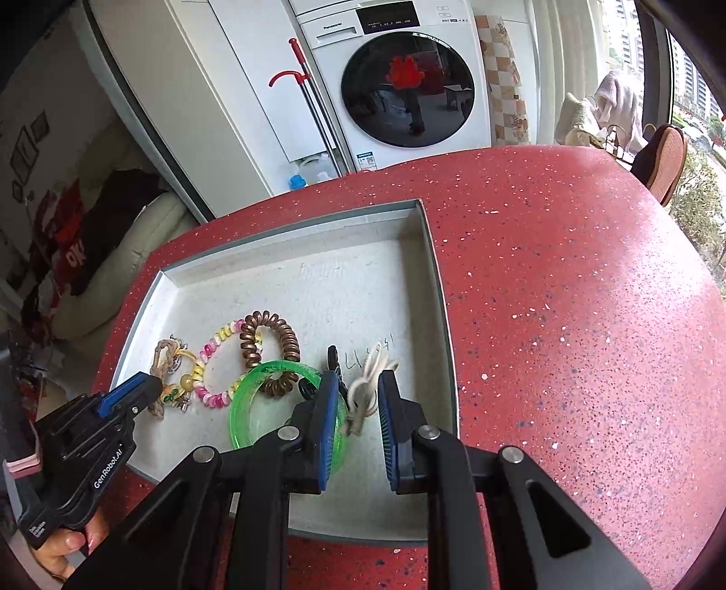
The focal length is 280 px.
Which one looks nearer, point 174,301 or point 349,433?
point 349,433

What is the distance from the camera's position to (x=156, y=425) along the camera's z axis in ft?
0.612

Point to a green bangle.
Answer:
[241, 409]

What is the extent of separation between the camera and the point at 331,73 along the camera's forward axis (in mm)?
724

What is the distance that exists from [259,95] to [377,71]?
459 millimetres

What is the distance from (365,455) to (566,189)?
0.977ft

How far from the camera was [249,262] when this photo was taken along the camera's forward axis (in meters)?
0.253

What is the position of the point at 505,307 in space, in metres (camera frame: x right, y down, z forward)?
(0.097, -0.001, 0.163)

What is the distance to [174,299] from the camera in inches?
11.02

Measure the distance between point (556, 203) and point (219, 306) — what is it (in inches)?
13.11

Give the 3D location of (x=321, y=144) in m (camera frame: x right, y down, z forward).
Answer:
(-0.138, -0.689, 1.008)

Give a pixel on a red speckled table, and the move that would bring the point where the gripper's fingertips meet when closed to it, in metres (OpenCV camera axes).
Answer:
(567, 318), offset (0.137, -0.031, 0.014)

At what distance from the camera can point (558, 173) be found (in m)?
0.219

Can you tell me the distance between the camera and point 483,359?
0.150m

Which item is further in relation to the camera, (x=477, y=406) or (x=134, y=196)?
(x=134, y=196)

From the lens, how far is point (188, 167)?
2.454ft

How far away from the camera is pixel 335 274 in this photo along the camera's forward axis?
0.219 m

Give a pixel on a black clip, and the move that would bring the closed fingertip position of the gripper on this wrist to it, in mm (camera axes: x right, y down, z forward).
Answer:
(334,359), offset (-14, -7, 39)

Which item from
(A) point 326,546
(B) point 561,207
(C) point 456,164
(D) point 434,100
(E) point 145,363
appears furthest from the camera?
(D) point 434,100

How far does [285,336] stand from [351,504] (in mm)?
113
